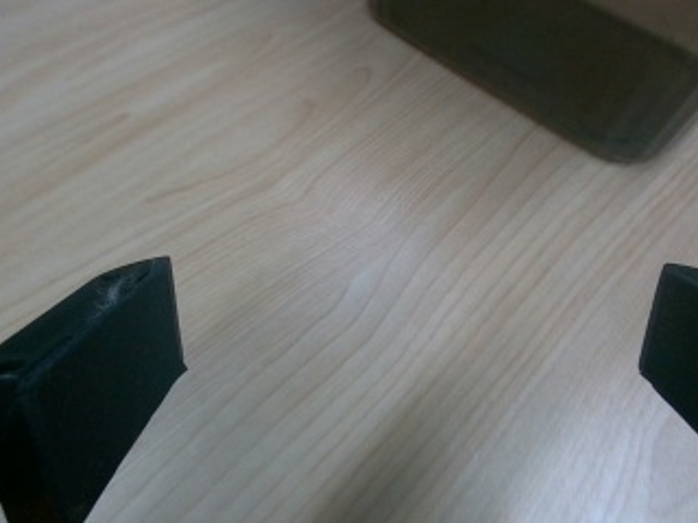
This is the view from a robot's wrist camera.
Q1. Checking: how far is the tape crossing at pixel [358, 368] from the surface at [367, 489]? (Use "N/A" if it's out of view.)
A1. N/A

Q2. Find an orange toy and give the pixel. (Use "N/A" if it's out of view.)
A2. N/A

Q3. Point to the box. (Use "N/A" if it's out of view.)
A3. [568, 66]

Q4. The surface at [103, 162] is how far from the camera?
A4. 230 mm.

